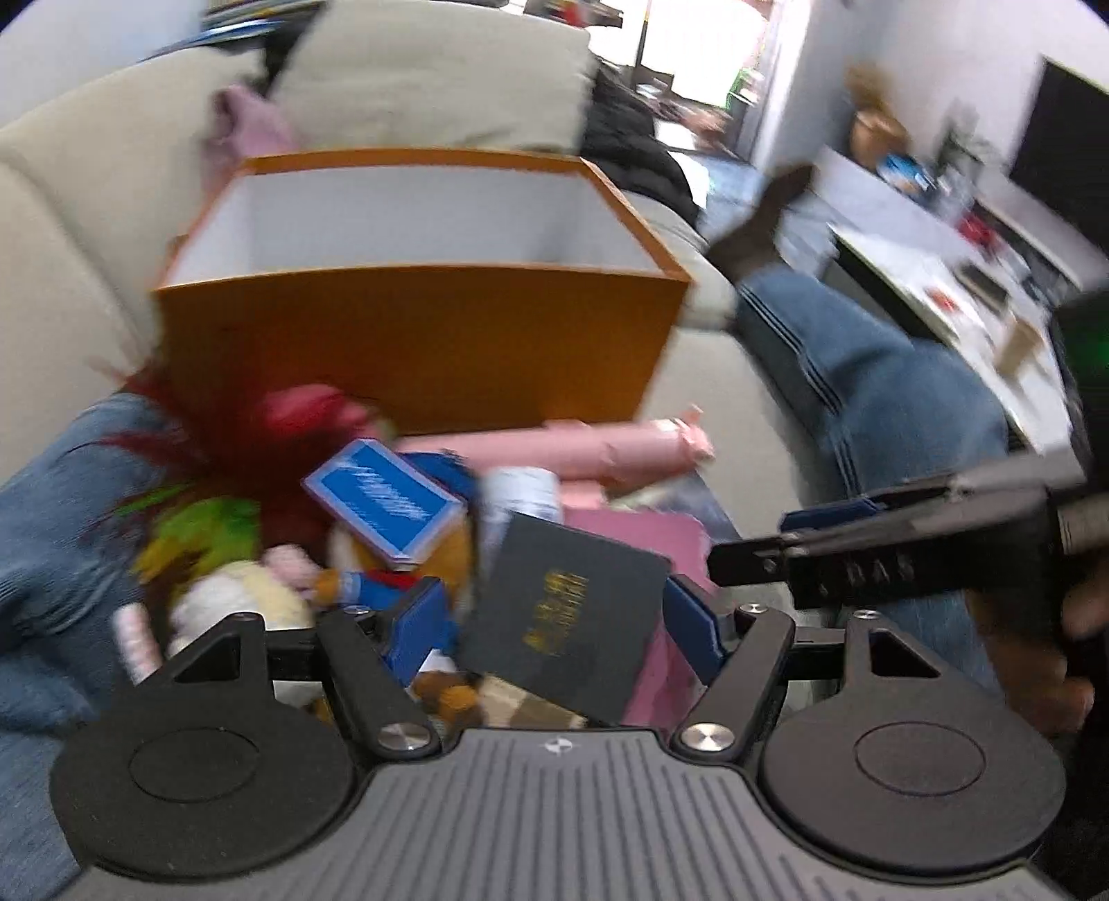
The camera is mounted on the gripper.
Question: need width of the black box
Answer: approximately 0.072m

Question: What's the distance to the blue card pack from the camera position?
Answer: approximately 0.203m

